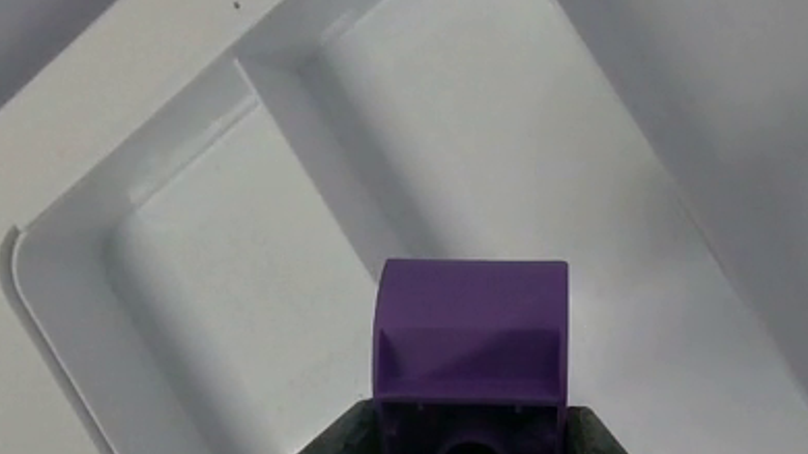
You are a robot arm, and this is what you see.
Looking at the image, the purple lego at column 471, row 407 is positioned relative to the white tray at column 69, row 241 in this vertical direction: down.
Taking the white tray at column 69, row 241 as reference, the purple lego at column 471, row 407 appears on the right side in the photo.
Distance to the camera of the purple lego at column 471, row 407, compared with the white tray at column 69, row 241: closer.
